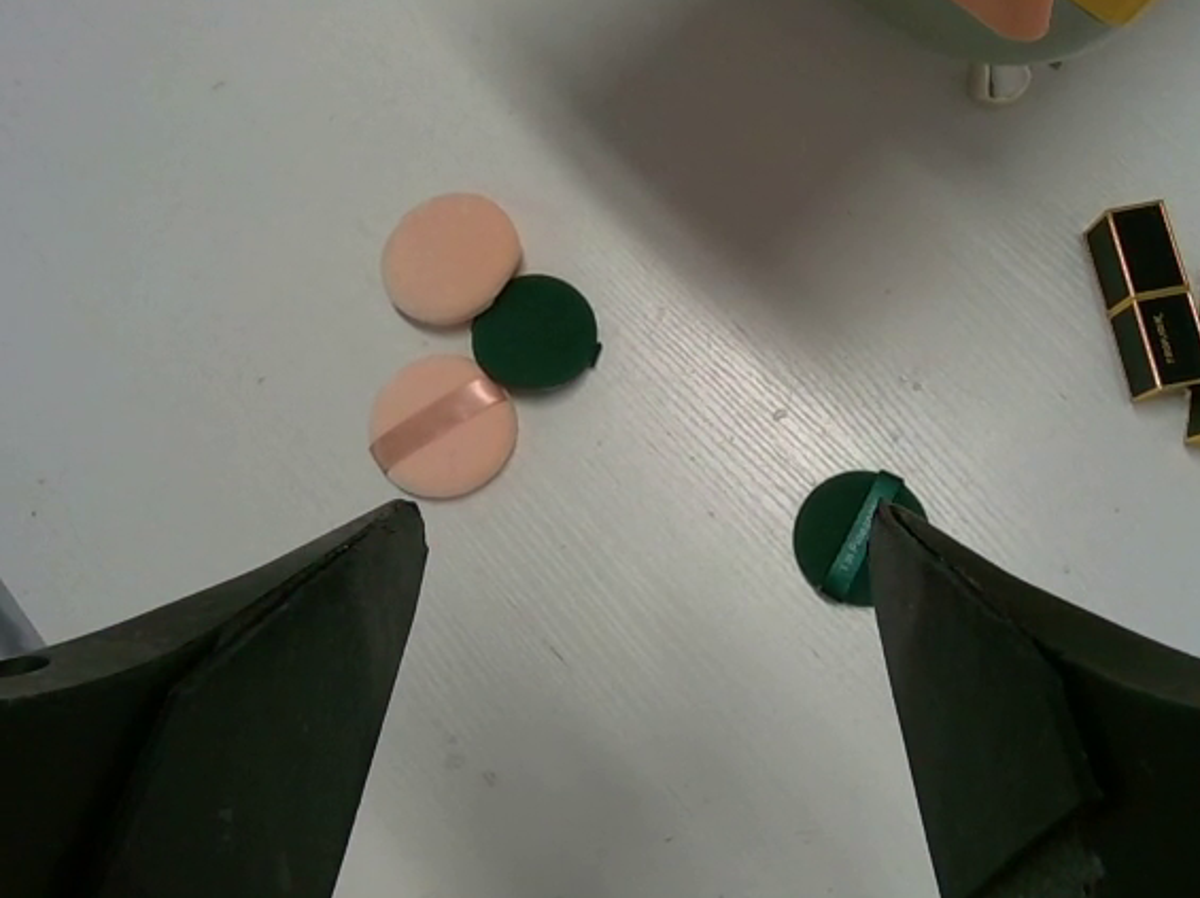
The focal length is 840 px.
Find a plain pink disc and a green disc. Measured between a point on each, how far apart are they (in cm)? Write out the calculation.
Plain pink disc: pixel (451, 257), depth ≈ 34.6 cm
Green disc: pixel (536, 338), depth ≈ 34.0 cm
Gap in the image plane ≈ 5.0 cm
Depth gap = 34.6 − 34.0 = 0.6 cm
Straight-line distance = √(gap in the image plane² + depth gap²) = √(5.0² + 0.6²) = 5.0 cm
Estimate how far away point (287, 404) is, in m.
0.35
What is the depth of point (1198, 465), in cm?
32.3
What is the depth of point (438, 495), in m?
0.33
